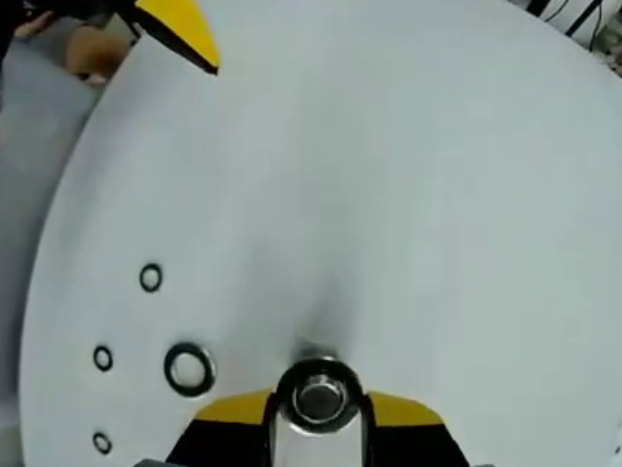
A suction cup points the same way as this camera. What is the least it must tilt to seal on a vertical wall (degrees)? 77
